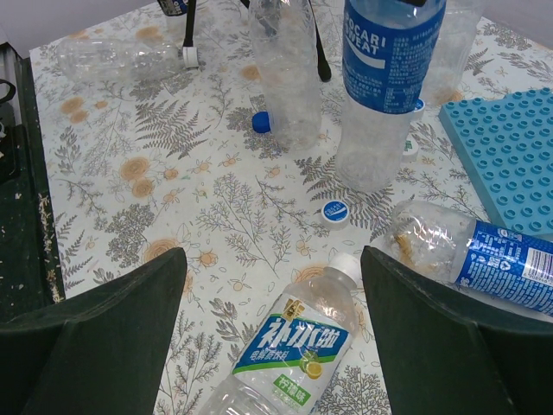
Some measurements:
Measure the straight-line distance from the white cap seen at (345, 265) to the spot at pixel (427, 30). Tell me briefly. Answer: Around 0.178 m, point to point.
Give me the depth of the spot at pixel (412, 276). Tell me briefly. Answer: Roughly 0.107 m.
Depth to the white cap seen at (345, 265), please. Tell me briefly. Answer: 0.285 m, roughly.
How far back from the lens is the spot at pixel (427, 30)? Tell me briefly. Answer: Somewhere near 0.200 m.
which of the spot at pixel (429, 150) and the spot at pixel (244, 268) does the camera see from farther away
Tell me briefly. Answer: The spot at pixel (429, 150) sits farther back.
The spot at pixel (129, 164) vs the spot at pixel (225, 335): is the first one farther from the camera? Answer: yes
